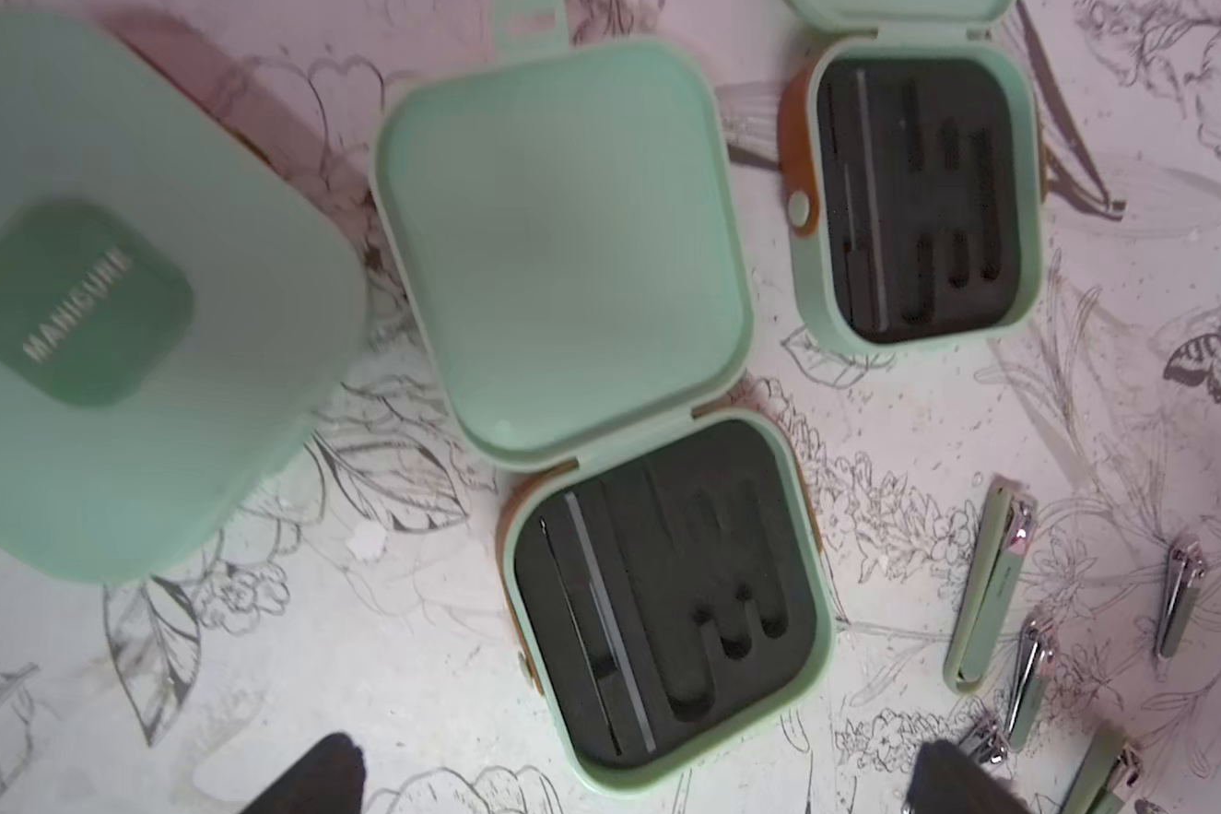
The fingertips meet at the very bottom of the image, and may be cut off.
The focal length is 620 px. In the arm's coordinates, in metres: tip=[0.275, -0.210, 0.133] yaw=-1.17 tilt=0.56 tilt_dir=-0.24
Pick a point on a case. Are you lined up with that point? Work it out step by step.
Case: pixel (545, 166)
Going straight down, the gripper lands at: (523, 584)
Error right in the image: about 0.006 m
Error up in the image: about 0.118 m
Image right, in the arm's axes = (cos(yaw), sin(yaw)) = (cos(-1.17), sin(-1.17)) = (0.390, -0.921)
Image up, in the arm's axes = (-sin(yaw), cos(yaw)) = (0.921, 0.390)
Move = error right * image right + error up * image up = 0.006 * (0.390, -0.921) + 0.118 * (0.921, 0.390) = (0.111, 0.040) m
New position = tip + move = (0.275, -0.210) + (0.111, 0.040) = (0.386, -0.170) m
Distance to move = sqrt(0.111^2 + 0.040^2) = 0.118 m
Lined up (within 0.02 m)? 0.118 >= 0.02, so no
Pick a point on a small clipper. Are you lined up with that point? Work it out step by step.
Small clipper: pixel (1006, 527)
Going straight down, the gripper lands at: (523, 584)
Error right in the image: about 0.212 m
Error up in the image: about 0.001 m
Image right, in the arm's axes = (cos(yaw), sin(yaw)) = (cos(-1.17), sin(-1.17)) = (0.390, -0.921)
Image up, in the arm's axes = (-sin(yaw), cos(yaw)) = (0.921, 0.390)
Move = error right * image right + error up * image up = 0.212 * (0.390, -0.921) + 0.001 * (0.921, 0.390) = (0.084, -0.195) m
New position = tip + move = (0.275, -0.210) + (0.084, -0.195) = (0.359, -0.405) m
Distance to move = sqrt(0.084^2 + (-0.195)^2) = 0.212 m
Lined up (within 0.02 m)? 0.212 >= 0.02, so no
